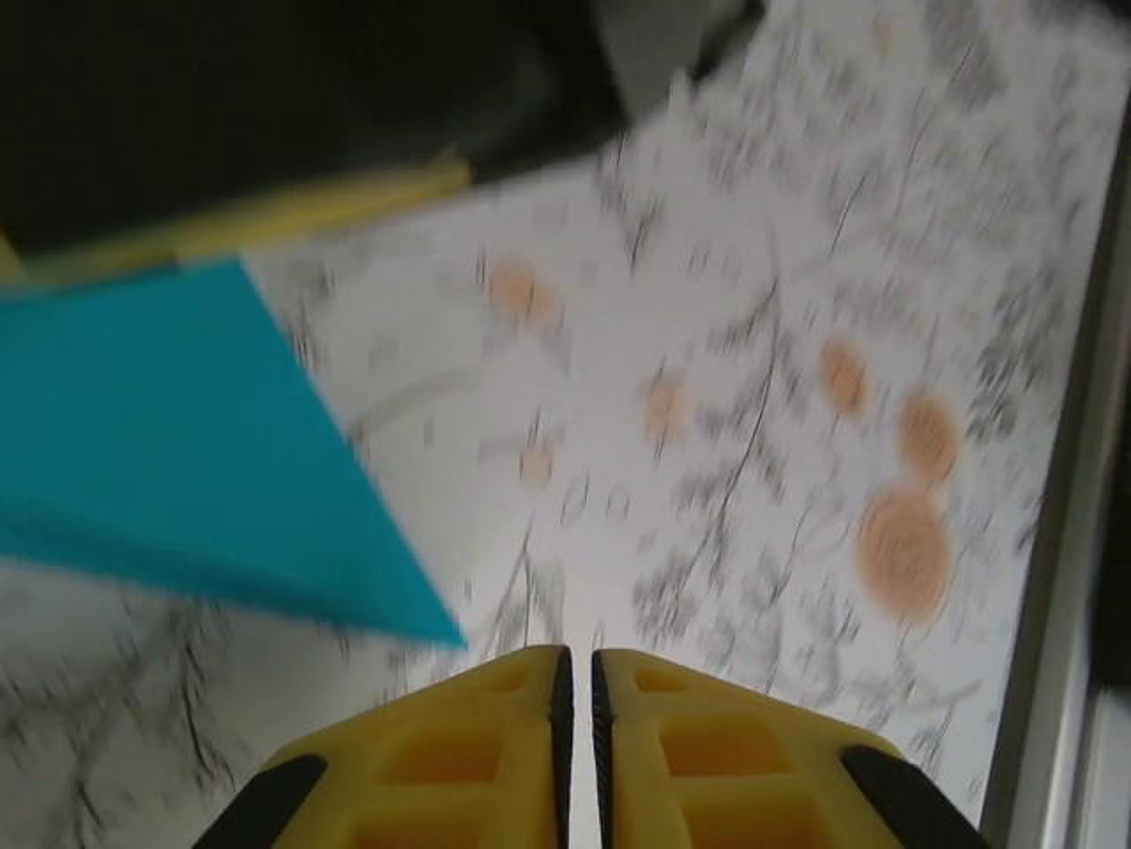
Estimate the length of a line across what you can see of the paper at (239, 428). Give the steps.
True size ≈ 5.7 cm
Edge pixels: (206, 597), (264, 305)
Size in the image = √((264 - 206)² + (597 - 305)²) = 298 px
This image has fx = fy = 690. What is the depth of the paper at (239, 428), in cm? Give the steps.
Distance = focal length × true size / size in the image = 690 × 5.7 / 298 = 13.2 cm
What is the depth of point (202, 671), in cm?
12.1
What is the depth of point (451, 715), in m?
0.071
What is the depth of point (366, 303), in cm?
14.9
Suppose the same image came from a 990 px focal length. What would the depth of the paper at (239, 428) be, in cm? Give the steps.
Distance = focal length × true size / size in the image = 990 × 5.7 / 298 = 18.9 cm
